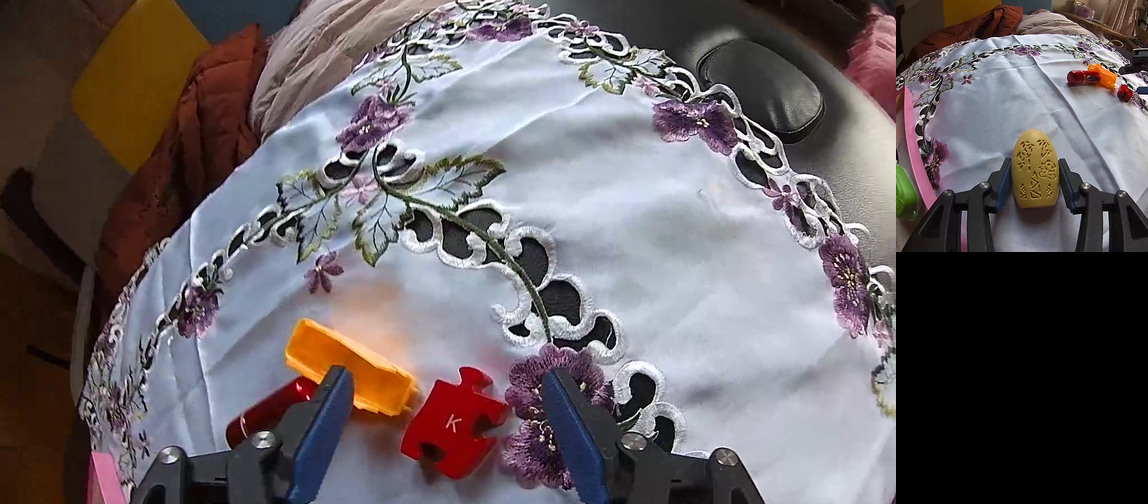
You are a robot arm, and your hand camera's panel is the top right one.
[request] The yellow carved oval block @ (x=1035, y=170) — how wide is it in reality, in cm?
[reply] about 3.9 cm
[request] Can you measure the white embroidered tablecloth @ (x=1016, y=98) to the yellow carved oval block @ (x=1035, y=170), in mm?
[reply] about 108 mm
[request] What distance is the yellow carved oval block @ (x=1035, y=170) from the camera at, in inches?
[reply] about 3.7 in
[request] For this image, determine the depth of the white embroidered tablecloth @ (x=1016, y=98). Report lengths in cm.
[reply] about 17.1 cm
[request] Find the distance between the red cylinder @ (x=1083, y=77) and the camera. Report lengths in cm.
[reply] about 19.3 cm
